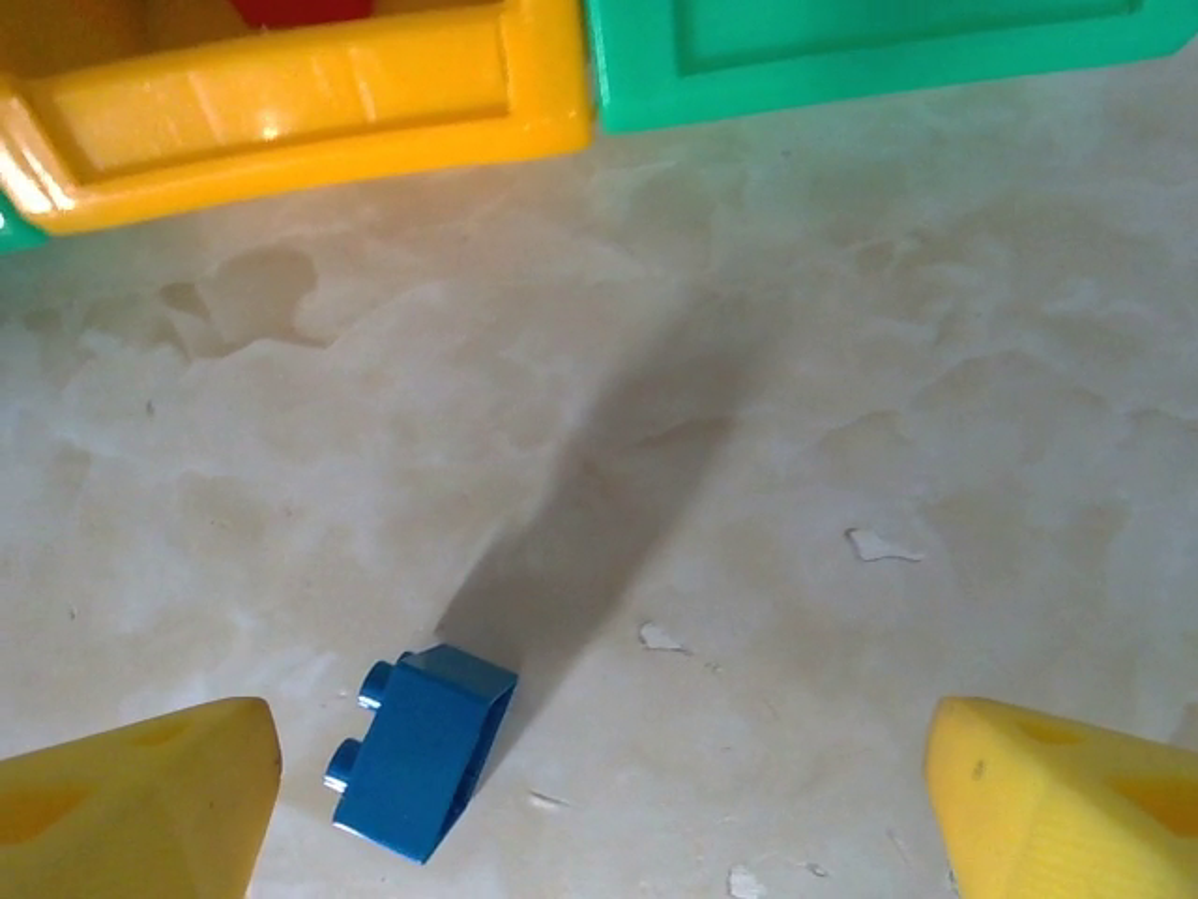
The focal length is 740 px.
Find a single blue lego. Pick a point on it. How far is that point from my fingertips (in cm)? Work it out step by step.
Where the fingertips would meet: pixel (604, 735), depth ≈ 9.3 cm
Single blue lego: pixel (422, 750), depth ≈ 13.4 cm
Forward = object depth − fingertip depth = 13.4 − 9.3 = 4.1 cm
Right of the fingertips ≈ -3.3 cm
Down from the fingertips ≈ 1.8 cm
Distance = √(forward² + right² + down²) = √(4.1² + (-3.3)² + 1.8²) = 5.6 cm
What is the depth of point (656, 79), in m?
0.140
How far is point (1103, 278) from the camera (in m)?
0.169
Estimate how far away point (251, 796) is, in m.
0.087
